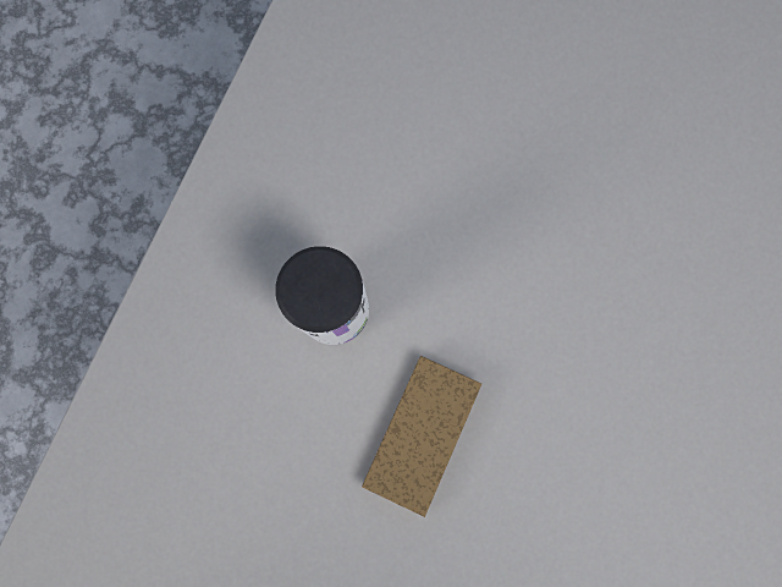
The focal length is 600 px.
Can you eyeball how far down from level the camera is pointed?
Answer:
around 81 degrees
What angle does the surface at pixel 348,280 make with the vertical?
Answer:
around 89 degrees
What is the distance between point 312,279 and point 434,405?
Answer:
around 0.171 metres
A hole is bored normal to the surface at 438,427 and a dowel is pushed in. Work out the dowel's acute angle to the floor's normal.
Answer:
around 0 degrees
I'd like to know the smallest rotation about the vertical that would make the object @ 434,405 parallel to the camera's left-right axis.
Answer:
around 65 degrees
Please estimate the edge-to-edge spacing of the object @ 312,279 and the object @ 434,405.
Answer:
around 0.058 metres
